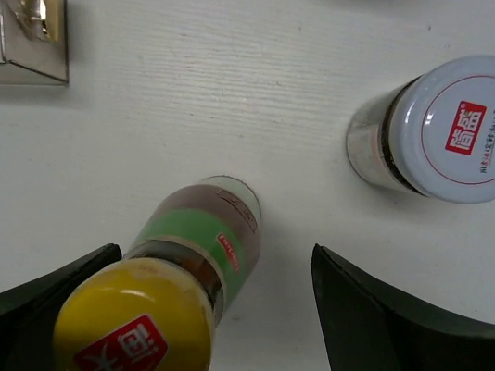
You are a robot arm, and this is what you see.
Input: Estimate depth: the white-lidded jar near 444,138. No need to be exact.
Output: 148 mm.
Input: How big is the sideways gap from the hand to the white-lidded jar near 444,138, and which way? No need to be exact.
Output: Right 94 mm.
Input: From the camera, how far is the sauce bottle near 134,328? No need to be exact.
Output: 75 mm.
Input: How far to the left or right of where the gripper is pointing is the sauce bottle near 134,328? No need to be exact.
Output: Left 13 mm.
